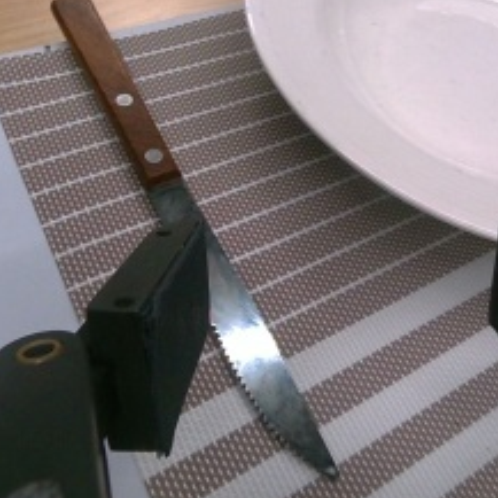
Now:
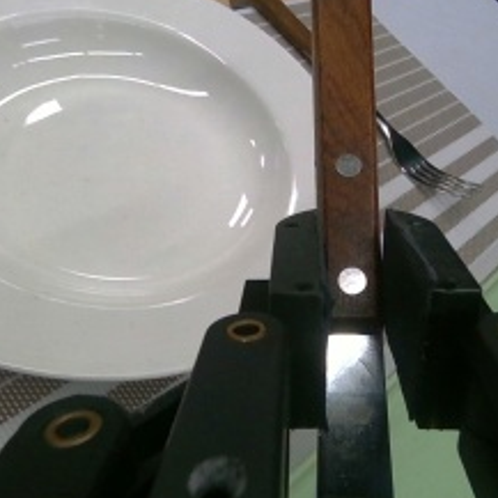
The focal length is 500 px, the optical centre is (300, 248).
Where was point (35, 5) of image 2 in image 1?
out of view
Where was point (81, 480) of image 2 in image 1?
on the gripper
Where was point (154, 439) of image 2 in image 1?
on the gripper
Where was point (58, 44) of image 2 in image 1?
out of view
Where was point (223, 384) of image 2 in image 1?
on the gripper
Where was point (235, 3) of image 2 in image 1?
out of view
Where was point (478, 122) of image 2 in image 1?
out of view
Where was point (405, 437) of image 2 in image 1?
out of view
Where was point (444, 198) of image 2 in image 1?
out of view
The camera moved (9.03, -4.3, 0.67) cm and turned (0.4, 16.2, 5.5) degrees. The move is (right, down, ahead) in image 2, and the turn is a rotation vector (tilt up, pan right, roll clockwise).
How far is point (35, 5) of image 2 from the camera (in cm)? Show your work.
In image 1: out of view, so can't triangulate
Estimated depth ≈ 23.2 cm
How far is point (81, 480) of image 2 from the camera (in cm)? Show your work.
In image 1: it moves with the camera, so can't triangulate
Estimated depth ≈ 4.8 cm
